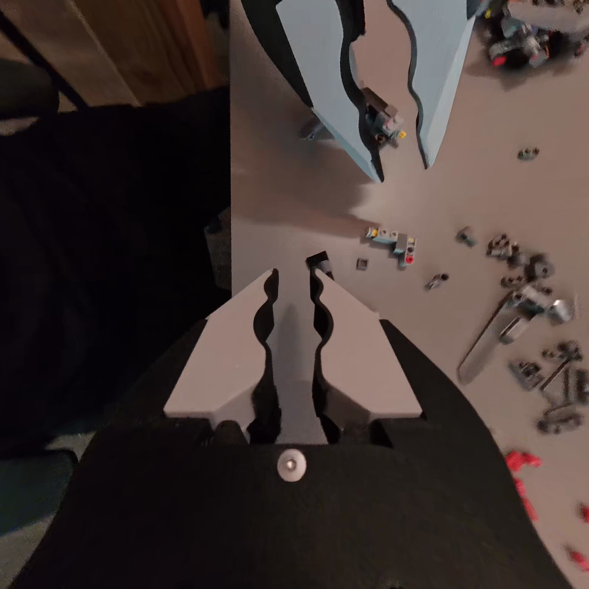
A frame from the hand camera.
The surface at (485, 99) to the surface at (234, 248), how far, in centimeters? 25 centimeters
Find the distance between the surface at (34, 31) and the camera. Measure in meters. 1.00 meters
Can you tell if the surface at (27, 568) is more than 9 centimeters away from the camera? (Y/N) N
